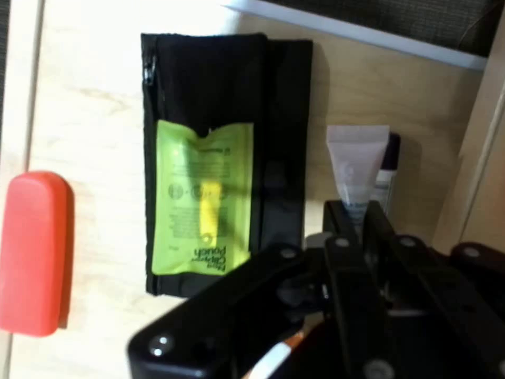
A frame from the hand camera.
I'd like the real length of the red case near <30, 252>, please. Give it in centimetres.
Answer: about 11.6 cm
